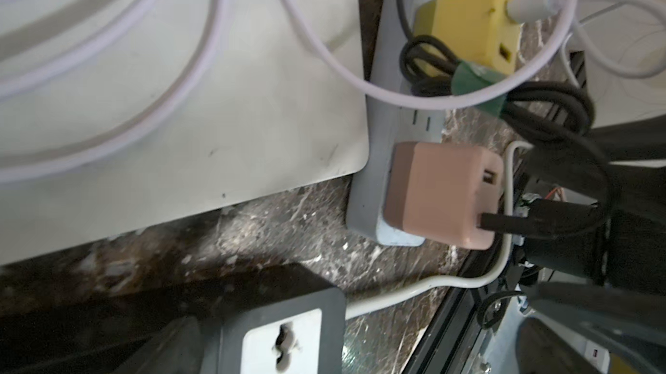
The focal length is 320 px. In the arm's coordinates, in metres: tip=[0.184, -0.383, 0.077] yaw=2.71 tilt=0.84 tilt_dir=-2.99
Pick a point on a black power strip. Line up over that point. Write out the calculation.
Black power strip: at (281, 355)
Going straight down, the gripper lands at: (277, 286)
Error right in the picture ≈ -0.001 m
Error up in the picture ≈ -0.025 m
Picture right, in the arm's axes = (cos(yaw), sin(yaw)) = (cos(2.71), sin(2.71)) = (-0.908, 0.418)
Picture up, in the arm's axes = (-sin(yaw), cos(yaw)) = (-0.418, -0.908)
Move = error right × picture right + error up × picture up = -0.001 × (-0.908, 0.418) + (-0.025) × (-0.418, -0.908) = (0.011, 0.022) m
Target = tip + move = (0.184, -0.383) + (0.011, 0.022) = (0.195, -0.361) m
Length of the move = √(0.011² + 0.022²) = 0.025 m
Lined up already (within 0.02 m)? 0.025 ≥ 0.02, so no
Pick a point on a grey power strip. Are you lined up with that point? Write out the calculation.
Grey power strip: at (384, 144)
Going straight down, the gripper lands at: (277, 286)
Error right in the picture ≈ 0.068 m
Error up in the picture ≈ 0.051 m
Picture right, in the arm's axes = (cos(yaw), sin(yaw)) = (cos(2.71), sin(2.71)) = (-0.908, 0.418)
Picture up, in the arm's axes = (-sin(yaw), cos(yaw)) = (-0.418, -0.908)
Move = error right × picture right + error up × picture up = 0.068 × (-0.908, 0.418) + 0.051 × (-0.418, -0.908) = (-0.083, -0.018) m
Target = tip + move = (0.184, -0.383) + (-0.083, -0.018) = (0.101, -0.401) m
Length of the move = √((-0.083)² + (-0.018)²) = 0.085 m
Lined up (within 0.02 m)? 0.085 ≥ 0.02, so no
